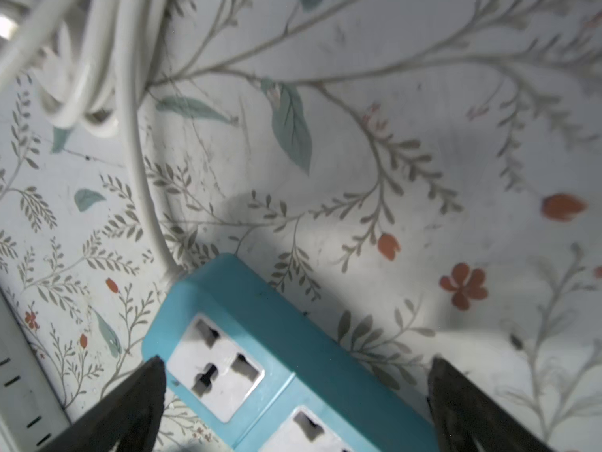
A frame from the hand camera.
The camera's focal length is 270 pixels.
1. wrist cam: the blue square socket block at pixel (312, 377) above or below the jaws' center line, how far
(in centimetres)
0.6 cm down.
2. Let me know the depth of the blue square socket block at pixel (312, 377). (in centimetres)
9.9 cm.
